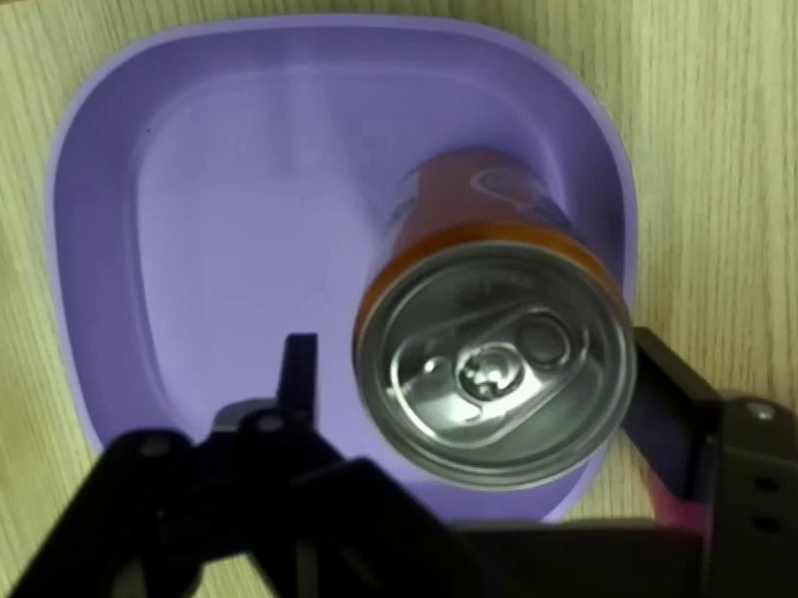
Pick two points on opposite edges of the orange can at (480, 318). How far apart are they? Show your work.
Real span: about 5.4 cm
Endpoints: (370, 279), (634, 373)
Span in pixels = sqrt((634 - 370)^2 + (373 - 279)^2) = 280 px
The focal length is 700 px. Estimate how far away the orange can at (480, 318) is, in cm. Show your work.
Depth = focal length * real span / span in pixels = 700 * 5.4 / 280 = 13.5 cm
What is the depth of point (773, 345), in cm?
23.8
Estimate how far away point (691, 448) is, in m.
0.125
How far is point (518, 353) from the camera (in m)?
0.137
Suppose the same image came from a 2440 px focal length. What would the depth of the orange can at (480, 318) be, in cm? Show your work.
Depth = focal length * real span / span in pixels = 2440 * 5.4 / 280 = 47.1 cm
